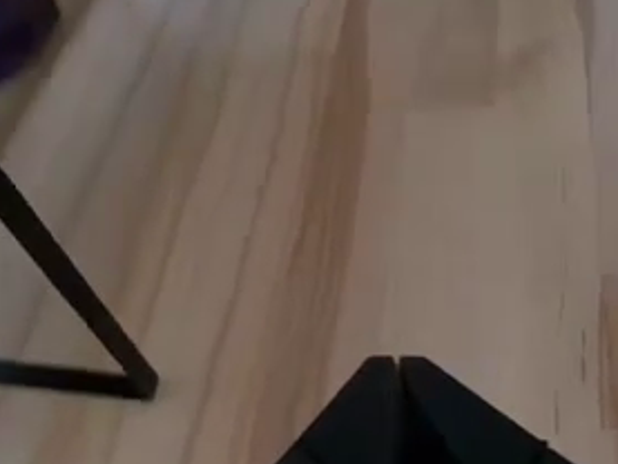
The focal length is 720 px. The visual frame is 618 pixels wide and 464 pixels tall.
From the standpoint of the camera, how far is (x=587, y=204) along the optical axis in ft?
1.09

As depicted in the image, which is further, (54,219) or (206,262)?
(54,219)

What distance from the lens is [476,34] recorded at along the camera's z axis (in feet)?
1.38

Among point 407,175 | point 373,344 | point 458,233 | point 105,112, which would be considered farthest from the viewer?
point 105,112

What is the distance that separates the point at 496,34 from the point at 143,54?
21.7 centimetres

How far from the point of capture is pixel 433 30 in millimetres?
430

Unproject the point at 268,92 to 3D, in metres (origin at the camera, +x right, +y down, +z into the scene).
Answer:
(-0.022, -0.079, 0.421)

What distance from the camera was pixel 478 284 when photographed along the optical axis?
1.031 feet

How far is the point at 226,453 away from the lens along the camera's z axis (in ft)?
0.93

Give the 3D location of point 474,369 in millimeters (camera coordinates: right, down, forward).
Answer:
(67, 56, 289)

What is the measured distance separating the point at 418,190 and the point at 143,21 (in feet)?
0.79

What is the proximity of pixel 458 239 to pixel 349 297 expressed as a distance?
58 mm

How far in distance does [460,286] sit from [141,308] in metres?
0.15

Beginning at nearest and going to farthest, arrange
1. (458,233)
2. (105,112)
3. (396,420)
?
(396,420) → (458,233) → (105,112)

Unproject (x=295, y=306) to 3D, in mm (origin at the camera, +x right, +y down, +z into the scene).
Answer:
(-6, 34, 324)

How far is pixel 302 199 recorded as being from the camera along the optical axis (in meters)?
0.36

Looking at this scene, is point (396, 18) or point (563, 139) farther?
point (396, 18)

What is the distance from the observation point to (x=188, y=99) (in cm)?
42.9

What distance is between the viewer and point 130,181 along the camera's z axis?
394 millimetres

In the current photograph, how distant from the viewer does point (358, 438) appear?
2.96 inches

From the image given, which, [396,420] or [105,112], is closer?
[396,420]

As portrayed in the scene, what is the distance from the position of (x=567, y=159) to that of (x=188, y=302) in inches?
7.67

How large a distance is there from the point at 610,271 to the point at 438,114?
127 millimetres
